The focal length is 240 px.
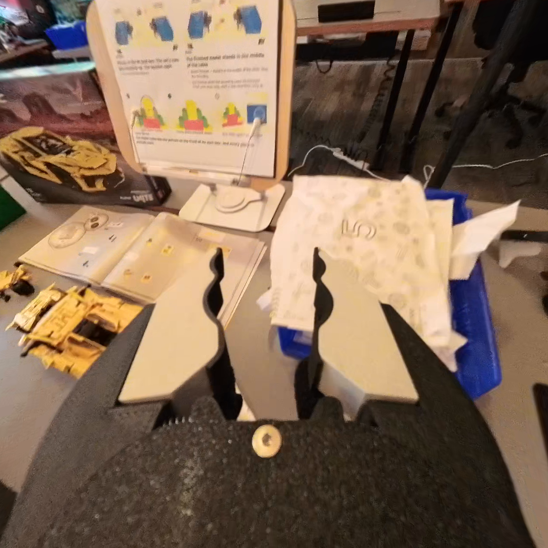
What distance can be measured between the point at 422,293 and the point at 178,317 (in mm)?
253

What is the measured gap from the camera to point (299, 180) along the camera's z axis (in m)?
0.363

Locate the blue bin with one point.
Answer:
(477, 330)

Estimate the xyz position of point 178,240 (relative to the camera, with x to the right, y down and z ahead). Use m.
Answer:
(-0.196, -0.068, 0.487)

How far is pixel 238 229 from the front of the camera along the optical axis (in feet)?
1.688

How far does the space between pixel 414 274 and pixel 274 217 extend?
1.088 ft

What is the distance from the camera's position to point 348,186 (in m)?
0.332

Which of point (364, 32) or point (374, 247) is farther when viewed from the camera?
point (364, 32)

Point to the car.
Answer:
(69,323)

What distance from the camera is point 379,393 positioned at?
0.204 ft

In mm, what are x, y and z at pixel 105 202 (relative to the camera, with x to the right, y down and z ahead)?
(-433, -184, 613)

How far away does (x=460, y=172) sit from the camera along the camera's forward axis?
158.8 cm

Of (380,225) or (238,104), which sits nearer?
(380,225)

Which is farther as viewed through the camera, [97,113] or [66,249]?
[66,249]

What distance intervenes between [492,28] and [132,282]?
2.149 meters

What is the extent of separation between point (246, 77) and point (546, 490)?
580mm

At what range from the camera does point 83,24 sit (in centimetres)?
165.9

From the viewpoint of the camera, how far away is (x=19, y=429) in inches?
12.93

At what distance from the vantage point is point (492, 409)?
11.36 inches
